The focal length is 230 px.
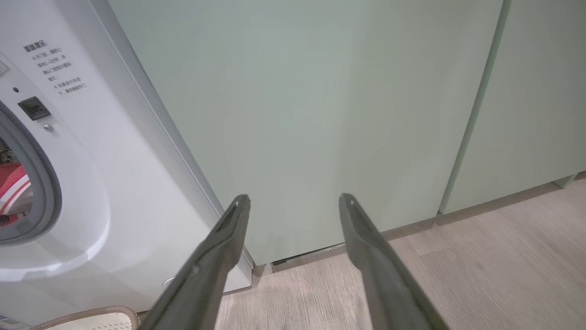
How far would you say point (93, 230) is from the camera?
13.96 inches

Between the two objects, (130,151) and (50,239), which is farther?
(50,239)

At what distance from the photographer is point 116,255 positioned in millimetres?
381

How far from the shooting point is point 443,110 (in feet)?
1.101

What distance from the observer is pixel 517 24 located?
0.886ft

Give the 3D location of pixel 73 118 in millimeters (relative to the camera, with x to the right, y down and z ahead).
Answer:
(-238, -71, 231)

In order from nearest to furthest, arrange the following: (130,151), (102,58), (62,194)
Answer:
1. (102,58)
2. (130,151)
3. (62,194)

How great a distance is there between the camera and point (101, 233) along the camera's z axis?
356mm

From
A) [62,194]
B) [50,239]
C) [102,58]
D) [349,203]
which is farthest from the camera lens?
[50,239]

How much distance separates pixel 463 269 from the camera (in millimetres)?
504

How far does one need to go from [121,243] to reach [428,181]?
1.830 ft

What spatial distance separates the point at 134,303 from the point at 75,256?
180 mm

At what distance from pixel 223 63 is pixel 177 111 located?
78mm

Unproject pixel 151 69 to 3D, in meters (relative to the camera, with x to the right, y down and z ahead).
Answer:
(-0.150, -0.121, 0.230)

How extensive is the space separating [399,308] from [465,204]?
1.909 feet

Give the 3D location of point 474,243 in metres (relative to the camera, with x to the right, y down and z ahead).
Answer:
(0.444, 0.144, 0.544)

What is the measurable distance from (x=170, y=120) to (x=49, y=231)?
0.302 metres

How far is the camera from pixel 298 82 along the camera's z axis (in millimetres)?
268

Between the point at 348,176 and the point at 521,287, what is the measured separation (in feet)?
1.497

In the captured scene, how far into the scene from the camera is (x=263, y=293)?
550 millimetres

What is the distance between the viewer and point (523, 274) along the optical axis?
1.535 feet

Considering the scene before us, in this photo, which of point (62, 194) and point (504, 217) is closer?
point (62, 194)

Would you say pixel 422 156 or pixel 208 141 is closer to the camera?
pixel 208 141
